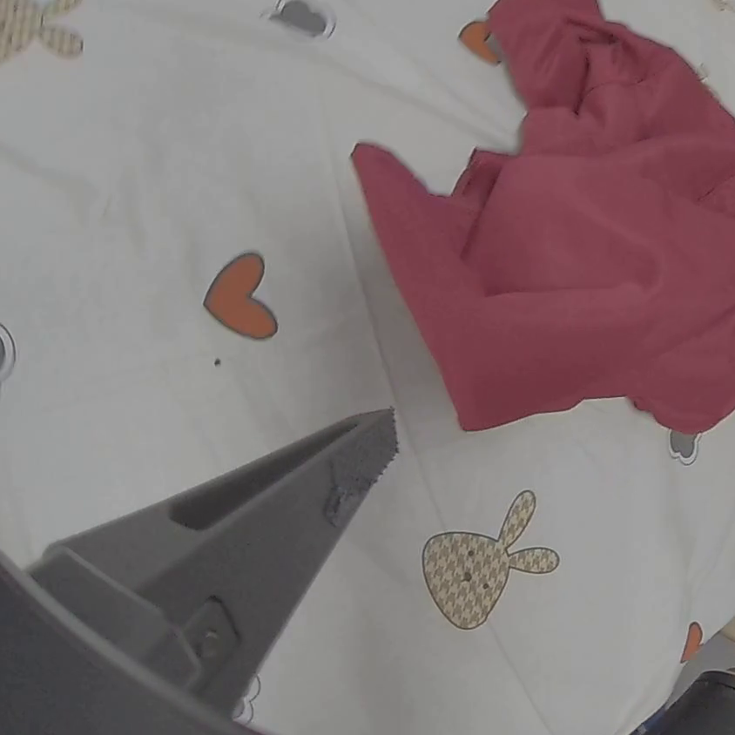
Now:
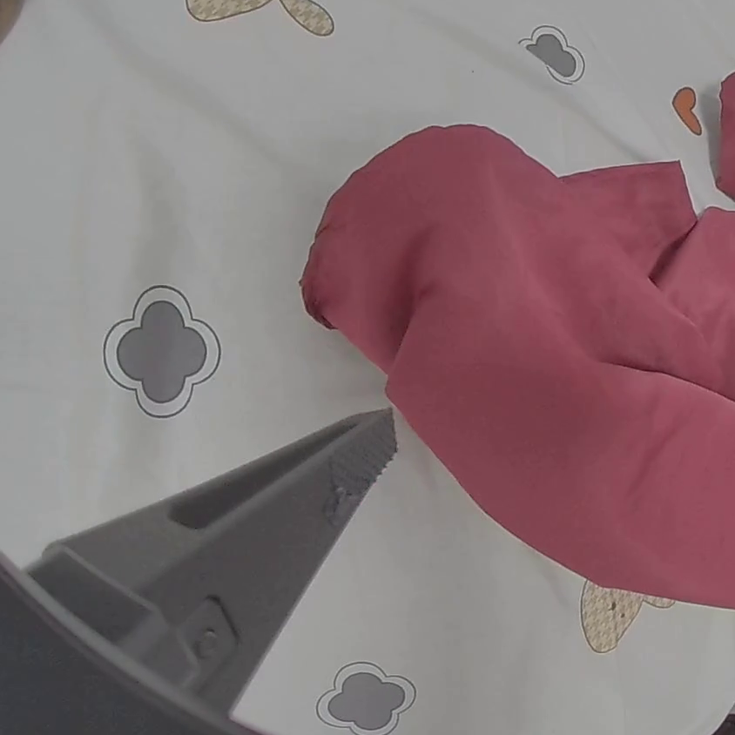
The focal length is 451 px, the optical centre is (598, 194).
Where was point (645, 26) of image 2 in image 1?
out of view
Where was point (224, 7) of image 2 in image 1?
out of view
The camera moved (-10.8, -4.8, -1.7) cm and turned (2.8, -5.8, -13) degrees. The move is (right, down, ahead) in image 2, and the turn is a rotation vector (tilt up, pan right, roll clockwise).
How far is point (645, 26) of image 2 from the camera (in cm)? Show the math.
Match in image 1: out of view, so can't triangulate
Depth ≈ 36.8 cm
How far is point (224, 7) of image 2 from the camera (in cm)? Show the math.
Match in image 1: out of view, so can't triangulate
Depth ≈ 16.8 cm
